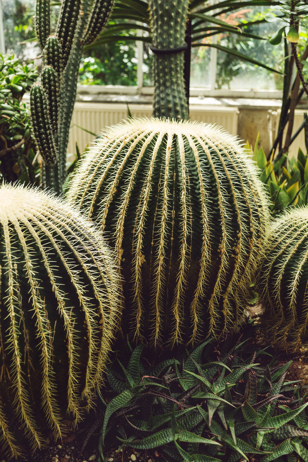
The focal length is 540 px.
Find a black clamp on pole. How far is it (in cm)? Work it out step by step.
Location: (168, 50)
Edge pixels: (151, 50), (185, 49)
Apparent size = sqrt((185 - 151)^2 + (50 - 49)^2) = 34 px
Real size: about 12.0 cm
Depth = focal length * real size / apparent size = 540 * 12.0 / 34 = 190.6 cm
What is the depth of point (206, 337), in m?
1.41
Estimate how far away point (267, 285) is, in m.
1.47
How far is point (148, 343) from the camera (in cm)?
140.2
